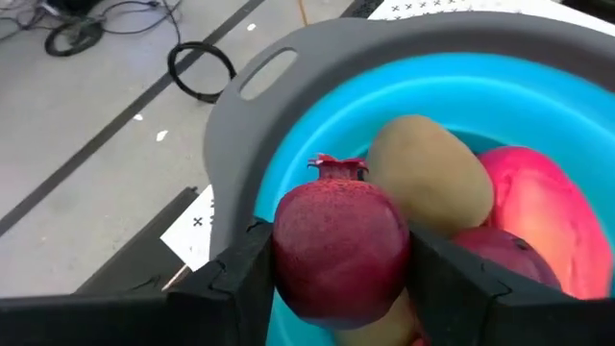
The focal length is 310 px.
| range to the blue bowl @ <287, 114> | 14 cm |
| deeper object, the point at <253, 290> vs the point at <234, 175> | the point at <234, 175> |
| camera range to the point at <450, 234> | 12 cm |
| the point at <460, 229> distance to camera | 12 cm |
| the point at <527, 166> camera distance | 14 cm |
